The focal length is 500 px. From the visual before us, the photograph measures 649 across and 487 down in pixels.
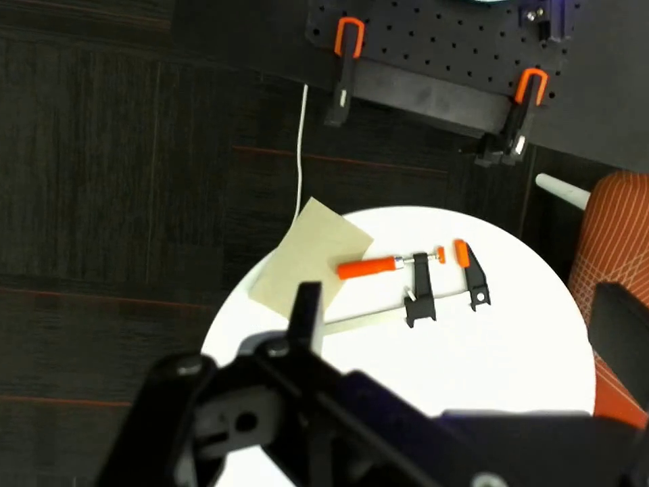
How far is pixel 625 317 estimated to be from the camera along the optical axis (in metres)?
0.133

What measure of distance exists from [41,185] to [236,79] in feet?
1.950

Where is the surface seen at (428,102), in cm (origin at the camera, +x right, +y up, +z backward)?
(12.3, 16.7, -57.9)

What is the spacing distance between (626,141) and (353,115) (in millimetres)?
860

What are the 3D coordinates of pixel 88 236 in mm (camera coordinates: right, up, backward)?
(-641, 19, -1413)

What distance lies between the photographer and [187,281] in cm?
143.8

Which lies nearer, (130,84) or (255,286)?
(255,286)

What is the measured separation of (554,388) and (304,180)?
875 millimetres

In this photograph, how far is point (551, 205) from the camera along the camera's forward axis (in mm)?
1439

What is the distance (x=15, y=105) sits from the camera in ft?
4.450

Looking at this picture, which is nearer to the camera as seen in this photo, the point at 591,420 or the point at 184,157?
the point at 591,420

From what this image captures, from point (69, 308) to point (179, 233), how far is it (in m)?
0.376

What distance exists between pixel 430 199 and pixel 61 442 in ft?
4.271

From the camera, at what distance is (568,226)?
4.763 feet

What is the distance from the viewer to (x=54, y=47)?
52.40 inches

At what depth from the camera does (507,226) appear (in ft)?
4.749

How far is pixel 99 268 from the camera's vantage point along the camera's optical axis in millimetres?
1429

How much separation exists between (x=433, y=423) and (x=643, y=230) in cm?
112.6

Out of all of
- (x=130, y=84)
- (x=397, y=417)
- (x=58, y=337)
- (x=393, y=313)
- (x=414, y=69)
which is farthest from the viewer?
(x=58, y=337)

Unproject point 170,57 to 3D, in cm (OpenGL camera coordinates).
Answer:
(-40.1, 48.7, -133.5)

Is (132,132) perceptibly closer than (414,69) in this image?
No

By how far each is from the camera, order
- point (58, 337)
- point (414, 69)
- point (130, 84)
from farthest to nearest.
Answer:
point (58, 337) > point (130, 84) > point (414, 69)

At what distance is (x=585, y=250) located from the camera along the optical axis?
1.065 metres
